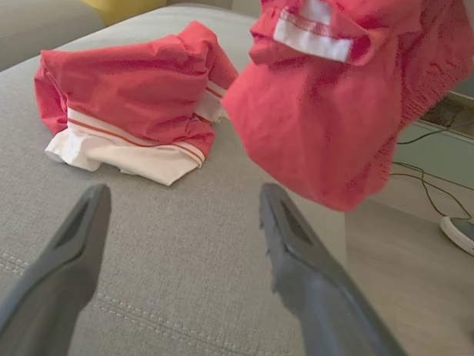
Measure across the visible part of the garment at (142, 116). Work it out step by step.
True span ≈ 13.0 cm
Opposite edges: (128, 45), (155, 180)
Apparent span = √((155 - 128)² + (180 - 45)²) = 138 px
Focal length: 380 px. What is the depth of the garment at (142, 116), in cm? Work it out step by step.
Depth = focal length · true span / apparent span = 380 · 13.0 / 138 = 35.8 cm
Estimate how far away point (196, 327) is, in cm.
28.6
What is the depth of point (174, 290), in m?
0.299
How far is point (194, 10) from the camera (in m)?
0.999
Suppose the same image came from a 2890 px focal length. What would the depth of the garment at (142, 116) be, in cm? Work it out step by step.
Depth = focal length · true span / apparent span = 2890 · 13.0 / 138 = 272.2 cm
